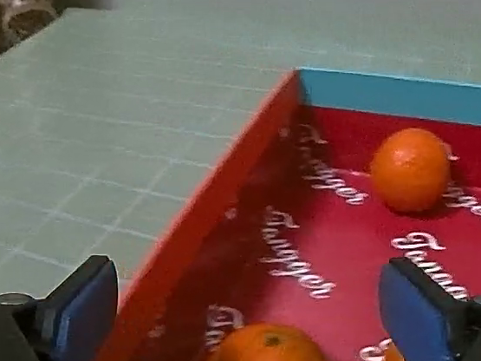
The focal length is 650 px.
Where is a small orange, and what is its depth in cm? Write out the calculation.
Position in the image: (412, 170)
Edge pixels: (388, 205), (435, 135)
Apparent size = √((435 - 388)² + (205 - 135)²) = 84 px
Physical size ≈ 3.9 cm
Depth = focal length · physical size / apparent size = 650 · 3.9 / 84 = 30.2 cm
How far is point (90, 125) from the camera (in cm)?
41.2
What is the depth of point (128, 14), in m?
0.618
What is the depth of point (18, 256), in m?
0.296
